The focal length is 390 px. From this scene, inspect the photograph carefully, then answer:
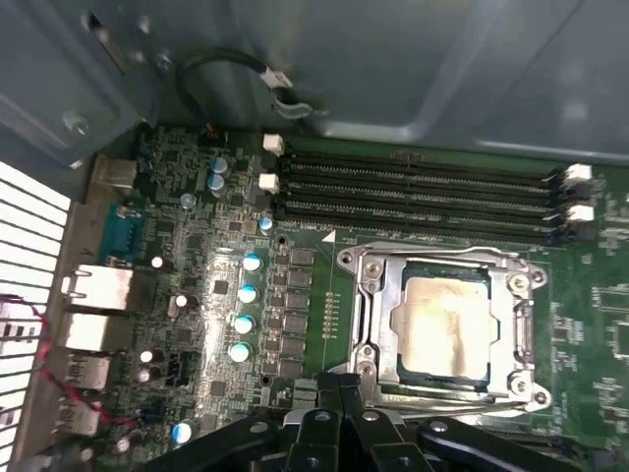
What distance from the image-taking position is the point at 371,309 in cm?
18.1

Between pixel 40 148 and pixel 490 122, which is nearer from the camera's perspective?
pixel 40 148

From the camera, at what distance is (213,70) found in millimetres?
161

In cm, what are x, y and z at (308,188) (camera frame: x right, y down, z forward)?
(-0.2, -2.6, 19.6)

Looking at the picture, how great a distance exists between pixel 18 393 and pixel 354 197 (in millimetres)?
158

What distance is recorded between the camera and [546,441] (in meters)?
0.171

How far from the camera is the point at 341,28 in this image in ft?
0.447

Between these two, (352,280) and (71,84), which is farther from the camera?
(352,280)

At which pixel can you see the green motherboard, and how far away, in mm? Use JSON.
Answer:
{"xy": [198, 296], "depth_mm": 186}

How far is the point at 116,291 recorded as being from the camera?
0.158m

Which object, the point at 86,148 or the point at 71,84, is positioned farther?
the point at 86,148

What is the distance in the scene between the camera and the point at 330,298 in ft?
0.611

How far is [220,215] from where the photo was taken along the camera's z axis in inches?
7.68

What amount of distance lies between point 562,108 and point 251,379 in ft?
0.590

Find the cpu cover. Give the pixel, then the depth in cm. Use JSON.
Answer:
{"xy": [378, 306], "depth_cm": 18.0}

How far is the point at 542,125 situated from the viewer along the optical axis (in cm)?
17.7

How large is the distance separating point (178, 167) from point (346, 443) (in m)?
0.152

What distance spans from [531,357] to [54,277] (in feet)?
0.678

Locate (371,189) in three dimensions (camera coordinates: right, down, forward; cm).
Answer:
(3.0, -2.6, 19.7)
